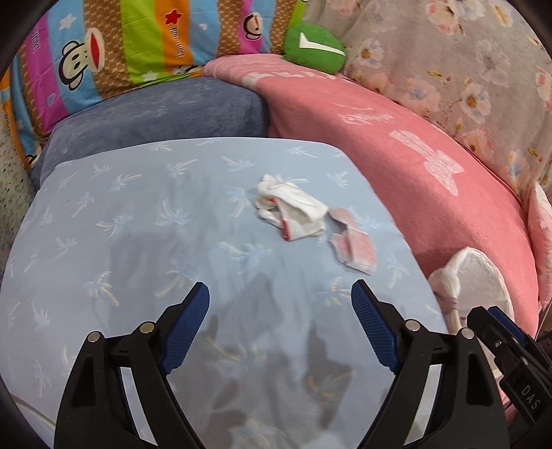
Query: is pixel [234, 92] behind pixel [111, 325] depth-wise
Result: yes
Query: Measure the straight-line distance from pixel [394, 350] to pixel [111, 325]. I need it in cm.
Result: around 22.3 cm
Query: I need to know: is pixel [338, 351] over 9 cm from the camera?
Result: yes
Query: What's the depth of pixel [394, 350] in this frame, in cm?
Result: around 6.3 cm
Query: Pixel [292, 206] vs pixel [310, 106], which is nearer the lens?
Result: pixel [292, 206]
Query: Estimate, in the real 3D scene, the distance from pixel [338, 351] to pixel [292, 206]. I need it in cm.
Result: around 15.7 cm
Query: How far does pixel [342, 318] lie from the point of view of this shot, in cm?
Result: around 19.2 cm
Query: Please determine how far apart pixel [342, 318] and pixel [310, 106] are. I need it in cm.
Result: around 49.4 cm
